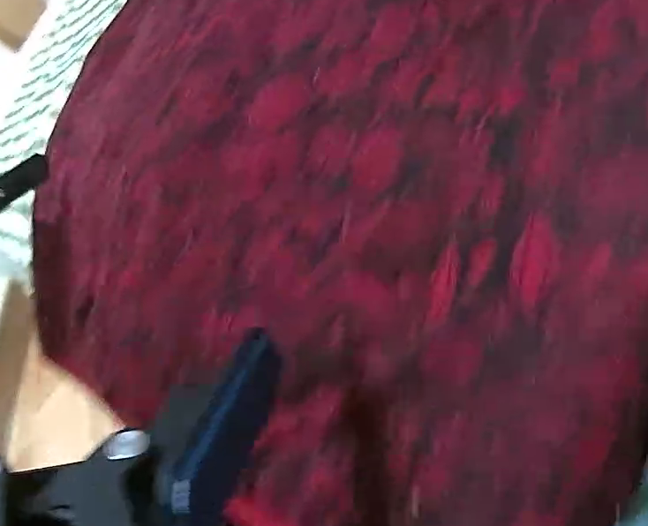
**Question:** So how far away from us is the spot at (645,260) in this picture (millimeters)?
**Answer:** 85 millimeters

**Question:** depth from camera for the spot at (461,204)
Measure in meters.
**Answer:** 0.116 meters

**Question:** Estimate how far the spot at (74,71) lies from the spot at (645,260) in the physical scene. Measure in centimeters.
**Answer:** 55.2 centimeters

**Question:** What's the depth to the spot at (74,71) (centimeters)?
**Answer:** 49.5 centimeters

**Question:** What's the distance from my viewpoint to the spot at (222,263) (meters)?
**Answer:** 0.169 meters

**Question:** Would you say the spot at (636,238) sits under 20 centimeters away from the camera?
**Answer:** yes

